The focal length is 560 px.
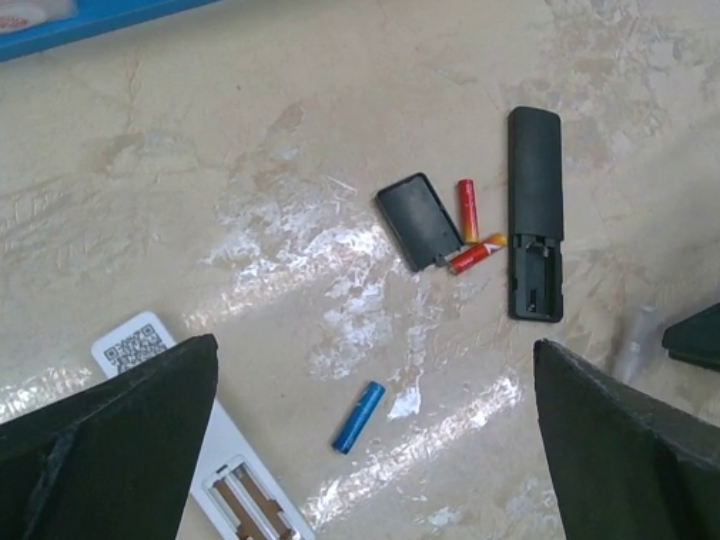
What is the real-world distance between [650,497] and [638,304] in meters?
0.34

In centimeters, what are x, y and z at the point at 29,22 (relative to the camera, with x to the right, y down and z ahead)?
(-17.7, -13.3, 30.8)

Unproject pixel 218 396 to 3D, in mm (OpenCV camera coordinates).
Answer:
(-76, 69, 309)

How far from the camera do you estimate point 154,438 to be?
0.374 feet

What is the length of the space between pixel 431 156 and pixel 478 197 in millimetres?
42

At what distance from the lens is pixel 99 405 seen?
0.329 feet

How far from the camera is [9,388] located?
28.9cm

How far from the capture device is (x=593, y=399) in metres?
0.10

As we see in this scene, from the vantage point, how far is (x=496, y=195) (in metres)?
0.37

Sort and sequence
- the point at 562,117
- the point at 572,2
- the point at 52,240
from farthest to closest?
the point at 572,2
the point at 562,117
the point at 52,240

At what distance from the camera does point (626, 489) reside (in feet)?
0.28

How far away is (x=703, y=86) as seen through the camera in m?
0.44

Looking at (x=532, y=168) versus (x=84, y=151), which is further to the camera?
(x=532, y=168)

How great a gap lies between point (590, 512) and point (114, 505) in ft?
0.28

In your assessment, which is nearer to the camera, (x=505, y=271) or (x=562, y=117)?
(x=505, y=271)

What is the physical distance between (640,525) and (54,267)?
0.31m

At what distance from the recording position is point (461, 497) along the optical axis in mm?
327

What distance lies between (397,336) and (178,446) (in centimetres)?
22.1

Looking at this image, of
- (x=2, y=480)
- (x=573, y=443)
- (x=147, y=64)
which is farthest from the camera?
(x=147, y=64)

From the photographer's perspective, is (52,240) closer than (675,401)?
Yes

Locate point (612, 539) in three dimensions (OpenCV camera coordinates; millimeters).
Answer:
(43, 46, 91)

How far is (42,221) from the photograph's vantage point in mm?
309

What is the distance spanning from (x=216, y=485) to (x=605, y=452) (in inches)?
9.07
